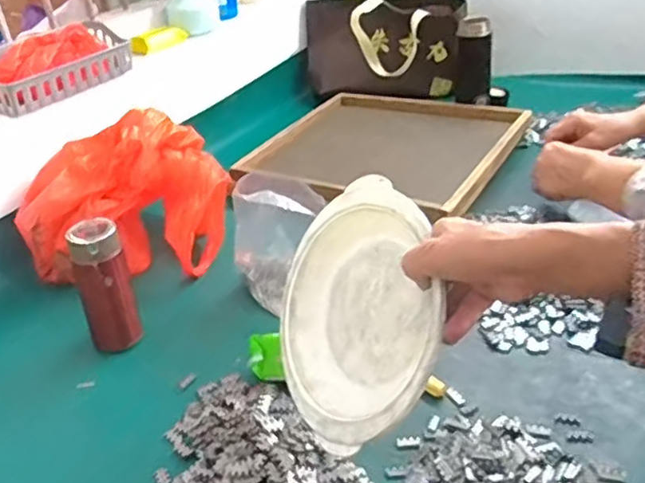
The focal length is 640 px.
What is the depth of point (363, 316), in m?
0.557
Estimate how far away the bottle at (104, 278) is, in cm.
78.0
